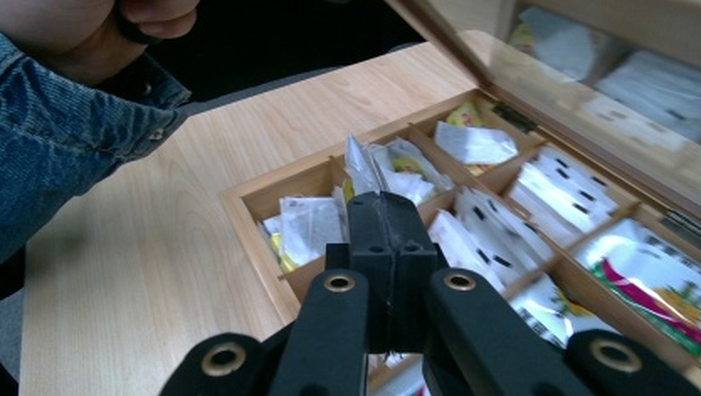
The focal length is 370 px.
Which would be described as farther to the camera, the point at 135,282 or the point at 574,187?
the point at 135,282

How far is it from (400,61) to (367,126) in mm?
148

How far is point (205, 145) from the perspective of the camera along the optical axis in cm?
38.3

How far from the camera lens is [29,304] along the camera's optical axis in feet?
0.880

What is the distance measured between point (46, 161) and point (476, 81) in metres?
0.287

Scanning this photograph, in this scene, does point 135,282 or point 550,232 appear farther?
point 135,282

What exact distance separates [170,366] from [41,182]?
0.136 m

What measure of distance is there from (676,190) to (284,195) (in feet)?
0.782

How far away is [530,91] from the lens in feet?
0.808

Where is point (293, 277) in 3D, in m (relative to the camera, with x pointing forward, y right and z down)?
(0.198, -0.031, 0.043)

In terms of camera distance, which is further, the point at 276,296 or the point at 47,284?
the point at 47,284

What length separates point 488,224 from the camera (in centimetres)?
21.5

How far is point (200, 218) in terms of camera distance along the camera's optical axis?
0.318 metres

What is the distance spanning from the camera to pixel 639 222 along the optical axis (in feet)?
0.732

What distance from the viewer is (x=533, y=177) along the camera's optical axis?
25.6 cm

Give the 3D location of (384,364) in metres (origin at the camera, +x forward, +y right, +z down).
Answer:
(0.170, 0.016, 0.078)

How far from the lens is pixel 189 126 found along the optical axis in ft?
1.332

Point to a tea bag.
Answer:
(374,168)
